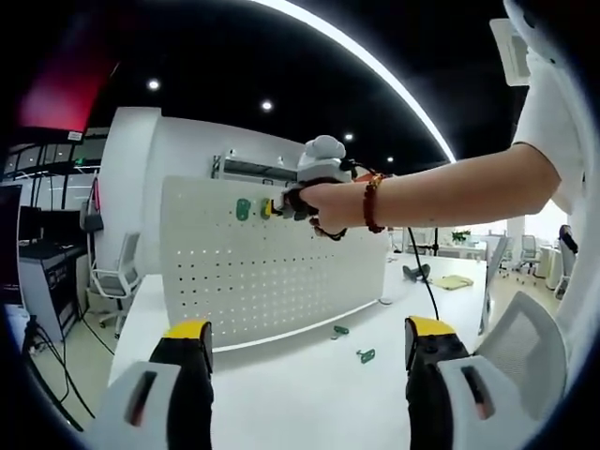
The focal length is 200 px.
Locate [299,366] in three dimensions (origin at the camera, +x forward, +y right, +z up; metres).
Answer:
(0.336, -0.011, -0.279)

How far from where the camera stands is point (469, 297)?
0.598 m

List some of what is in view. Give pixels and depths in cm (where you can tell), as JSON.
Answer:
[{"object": "white table", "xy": [309, 394], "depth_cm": 25.3}, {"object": "office chair", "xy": [117, 277]}, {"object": "white pegboard mounting plate", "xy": [272, 281], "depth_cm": 43.3}]

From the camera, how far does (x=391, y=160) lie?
15.304ft

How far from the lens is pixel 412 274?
3.026ft

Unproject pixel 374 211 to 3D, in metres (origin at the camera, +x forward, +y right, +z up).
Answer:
(0.195, 0.072, 0.019)

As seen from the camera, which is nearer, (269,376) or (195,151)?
(269,376)

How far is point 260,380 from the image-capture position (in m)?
0.283

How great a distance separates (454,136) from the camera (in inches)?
116.63

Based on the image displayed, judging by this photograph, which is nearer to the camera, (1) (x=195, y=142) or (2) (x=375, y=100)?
(1) (x=195, y=142)

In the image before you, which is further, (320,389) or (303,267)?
(303,267)

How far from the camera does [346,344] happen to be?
41.9 cm

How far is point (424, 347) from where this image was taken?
0.069 m

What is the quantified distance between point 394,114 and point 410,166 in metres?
2.626

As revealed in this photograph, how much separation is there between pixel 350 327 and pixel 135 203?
2.471 meters

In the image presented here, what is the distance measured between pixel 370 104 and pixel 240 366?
3.447 m

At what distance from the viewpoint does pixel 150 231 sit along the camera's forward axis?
6.597 ft

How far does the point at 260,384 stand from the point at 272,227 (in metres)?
0.326
